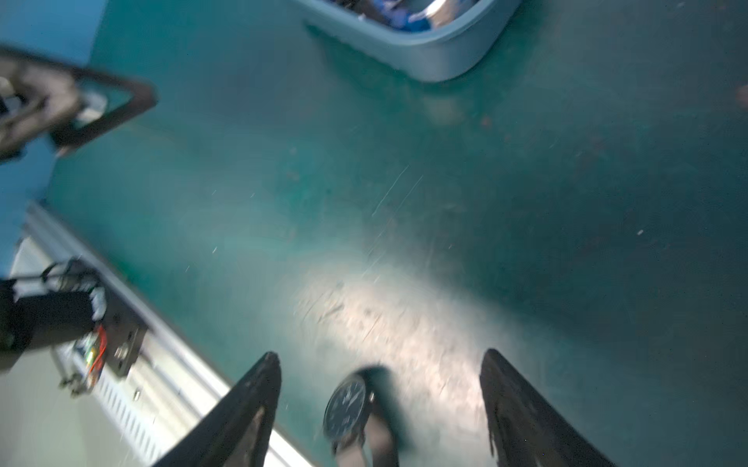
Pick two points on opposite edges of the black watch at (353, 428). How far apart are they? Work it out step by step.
Real span ≈ 4.1 cm
Endpoints: (328, 440), (383, 416)
Span in the image = sqrt((383 - 328)^2 + (440 - 416)^2) = 60 px
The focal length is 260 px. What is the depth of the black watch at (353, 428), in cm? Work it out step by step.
Distance = focal length * real span / span in the image = 260 * 4.1 / 60 = 17.8 cm
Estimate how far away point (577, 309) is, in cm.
16.3
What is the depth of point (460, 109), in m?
0.204
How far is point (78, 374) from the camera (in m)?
0.334
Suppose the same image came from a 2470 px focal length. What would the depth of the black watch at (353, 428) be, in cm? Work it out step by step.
Distance = focal length * real span / span in the image = 2470 * 4.1 / 60 = 168.8 cm
